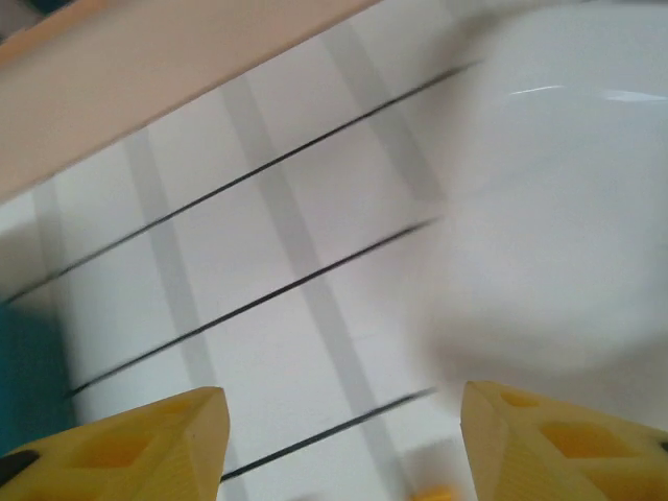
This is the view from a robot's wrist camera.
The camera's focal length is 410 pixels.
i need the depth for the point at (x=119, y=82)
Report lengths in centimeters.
~32.3 centimeters.
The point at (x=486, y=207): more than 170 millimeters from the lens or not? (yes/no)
Yes.
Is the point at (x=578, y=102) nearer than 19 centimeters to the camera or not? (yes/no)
No.
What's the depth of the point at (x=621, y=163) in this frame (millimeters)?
~268 millimeters.
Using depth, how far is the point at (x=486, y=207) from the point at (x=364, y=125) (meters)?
~0.111 meters.
